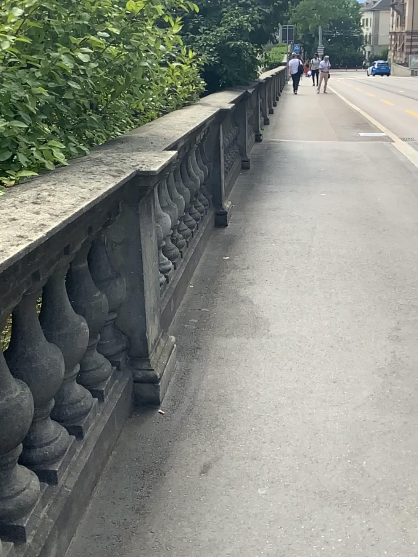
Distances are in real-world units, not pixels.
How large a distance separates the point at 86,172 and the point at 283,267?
8.25ft

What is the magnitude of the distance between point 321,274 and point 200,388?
5.66 ft

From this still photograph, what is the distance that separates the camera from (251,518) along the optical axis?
2266 millimetres

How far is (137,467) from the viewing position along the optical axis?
2549mm

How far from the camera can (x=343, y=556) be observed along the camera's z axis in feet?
6.87

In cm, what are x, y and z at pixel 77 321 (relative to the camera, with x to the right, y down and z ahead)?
(-45, 15, 236)

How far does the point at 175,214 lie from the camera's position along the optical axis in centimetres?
410

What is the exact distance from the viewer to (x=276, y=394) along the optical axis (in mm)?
3068

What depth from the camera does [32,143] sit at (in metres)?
2.49

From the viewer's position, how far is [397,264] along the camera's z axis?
184 inches

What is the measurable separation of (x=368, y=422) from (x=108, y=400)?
42.5 inches

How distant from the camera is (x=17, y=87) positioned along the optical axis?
8.50ft

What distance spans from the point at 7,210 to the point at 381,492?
1575mm

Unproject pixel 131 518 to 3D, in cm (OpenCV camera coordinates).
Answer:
(-25, 78, 227)

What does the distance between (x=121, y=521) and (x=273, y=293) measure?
89.1 inches

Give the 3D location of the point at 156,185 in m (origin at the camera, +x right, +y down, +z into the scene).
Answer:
(-0.25, -0.44, 3.14)

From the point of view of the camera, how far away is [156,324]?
319 cm
